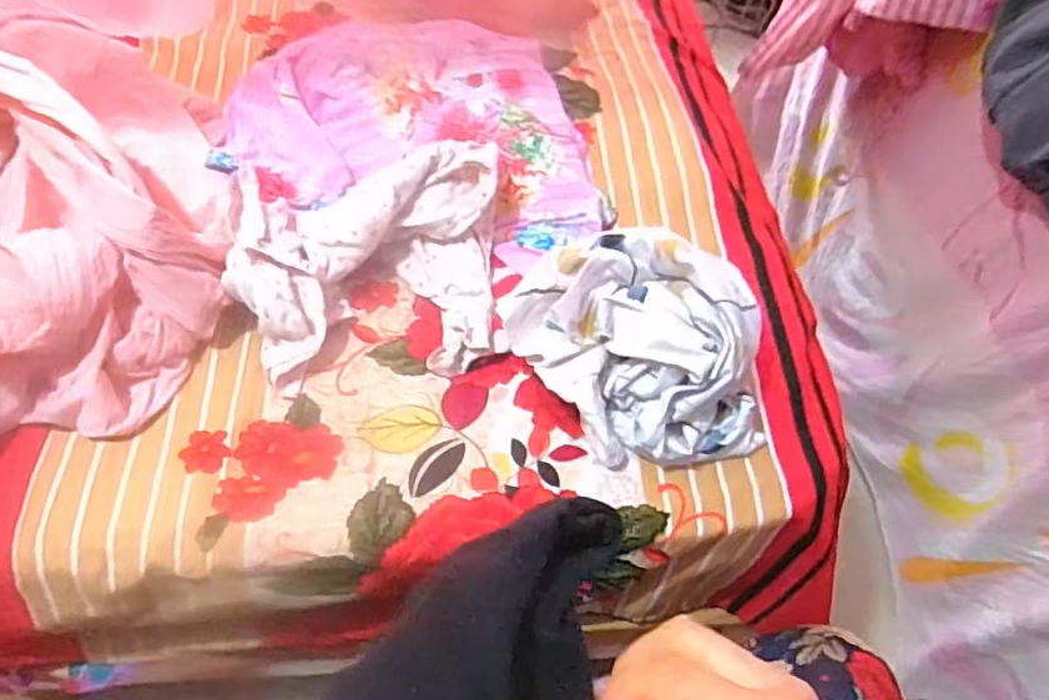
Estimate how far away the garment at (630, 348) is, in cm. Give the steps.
Edge pixels: (496, 341), (759, 341)
Real size ~ 21.5 cm
Size in pixels = 759 - 496 = 263 px
Focal length ~ 700 px
Distance = focal length * real size / size in pixels = 700 * 21.5 / 263 = 57.2 cm
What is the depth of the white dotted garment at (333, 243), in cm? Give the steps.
Edge pixels: (222, 276), (490, 276)
Real size ~ 23.7 cm
Size in pixels = 490 - 222 = 268 px
Distance = focal length * real size / size in pixels = 700 * 23.7 / 268 = 61.9 cm
